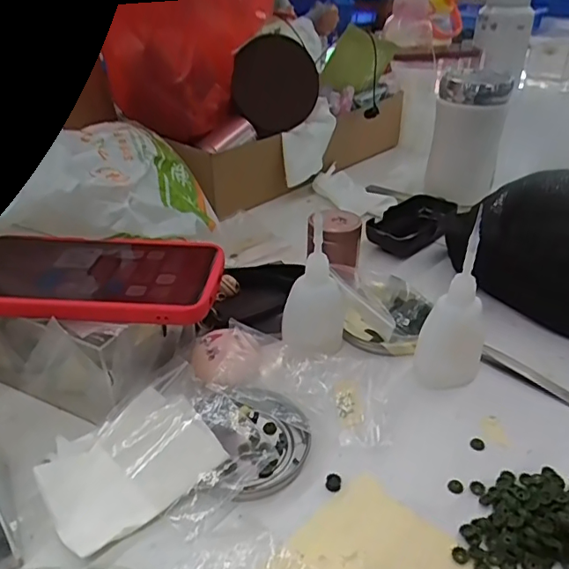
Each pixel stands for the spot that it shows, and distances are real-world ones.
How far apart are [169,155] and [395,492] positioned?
316 mm

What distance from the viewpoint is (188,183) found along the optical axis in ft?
1.519

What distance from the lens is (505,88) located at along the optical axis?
1.808ft

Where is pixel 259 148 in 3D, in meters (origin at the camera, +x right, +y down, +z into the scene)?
(-0.027, -0.148, 0.580)

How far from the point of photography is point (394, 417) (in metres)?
0.334

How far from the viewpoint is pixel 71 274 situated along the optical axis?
1.094 feet

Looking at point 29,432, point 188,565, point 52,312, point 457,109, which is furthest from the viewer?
point 457,109

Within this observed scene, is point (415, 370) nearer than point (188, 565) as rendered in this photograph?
No

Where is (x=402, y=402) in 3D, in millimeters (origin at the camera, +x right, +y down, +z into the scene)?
(77, 77, 346)

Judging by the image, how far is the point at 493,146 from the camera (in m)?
0.602

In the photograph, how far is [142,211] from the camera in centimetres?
41.2

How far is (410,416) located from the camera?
338mm

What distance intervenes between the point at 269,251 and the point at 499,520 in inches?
12.54

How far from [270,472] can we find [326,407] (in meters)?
0.060

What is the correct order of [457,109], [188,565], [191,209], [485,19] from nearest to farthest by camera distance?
1. [188,565]
2. [191,209]
3. [457,109]
4. [485,19]

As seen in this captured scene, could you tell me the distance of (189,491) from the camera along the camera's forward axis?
0.279 meters

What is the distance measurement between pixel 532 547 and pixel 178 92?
477mm

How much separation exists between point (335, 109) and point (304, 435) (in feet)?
1.479

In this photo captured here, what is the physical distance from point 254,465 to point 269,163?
1.231 ft

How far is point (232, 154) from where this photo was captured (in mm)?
559

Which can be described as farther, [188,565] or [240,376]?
[240,376]

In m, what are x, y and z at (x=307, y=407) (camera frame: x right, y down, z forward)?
(0.015, 0.079, 0.340)

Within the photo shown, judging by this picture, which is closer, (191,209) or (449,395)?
(449,395)
